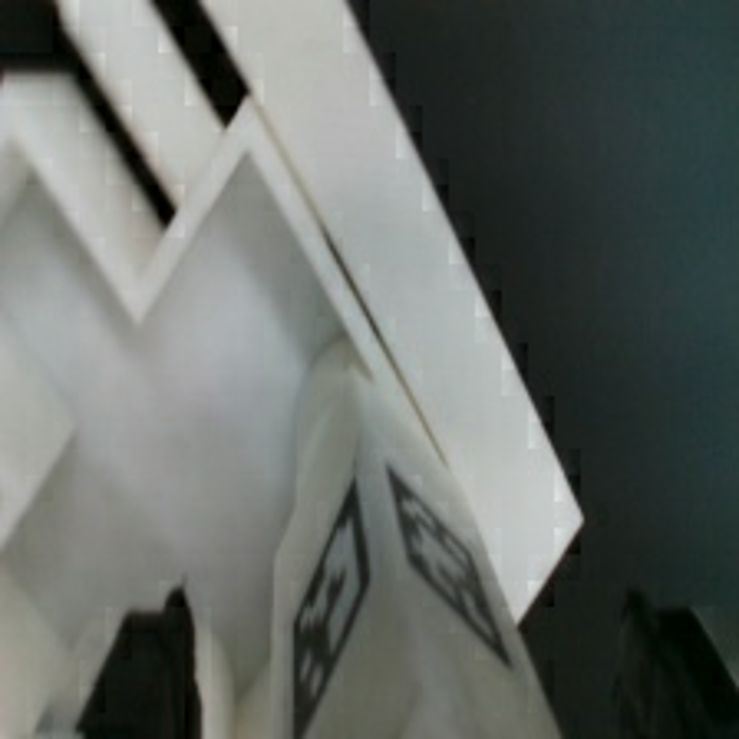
**Question:** Find the distance between point (84, 572) and the camera. Answer in cm.
**Answer:** about 14.3 cm

**Question:** I'm checking: point (519, 463) further than 31 cm from the camera?
**Answer:** no

**Question:** What's the depth of point (275, 536) in this frame? Answer in cm.
**Answer:** about 14.8 cm

**Question:** How far from the camera would you say point (585, 539) is? Answer in cm.
**Answer:** about 16.5 cm

**Question:** please estimate depth for point (664, 225)
Answer in cm.
**Answer:** about 15.0 cm

**Question:** Say which is nearer to the lens: point (41, 123) or point (536, 407).
**Answer:** point (41, 123)

**Question:** Find the distance between point (84, 572) and point (664, 225). Answer in cm.
**Answer:** about 17.2 cm

**Question:** How distant is point (41, 123) from point (585, 539)? Answer in cm.
**Answer:** about 15.7 cm

